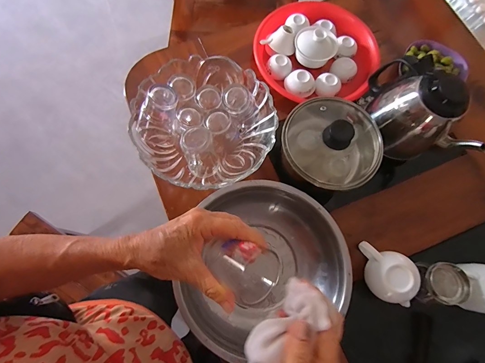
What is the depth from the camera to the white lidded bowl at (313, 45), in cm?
56.5
